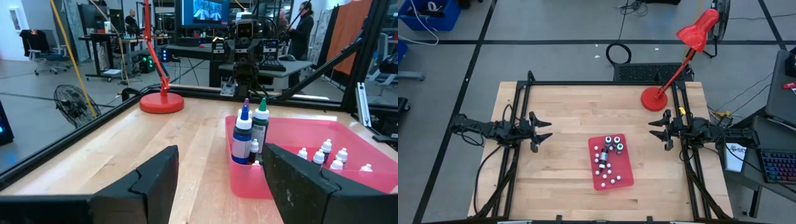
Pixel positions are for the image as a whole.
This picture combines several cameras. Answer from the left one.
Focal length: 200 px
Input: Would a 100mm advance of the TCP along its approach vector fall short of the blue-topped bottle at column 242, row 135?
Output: yes
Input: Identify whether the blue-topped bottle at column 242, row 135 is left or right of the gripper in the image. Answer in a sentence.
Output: Relative to the gripper, the blue-topped bottle at column 242, row 135 is on the right.
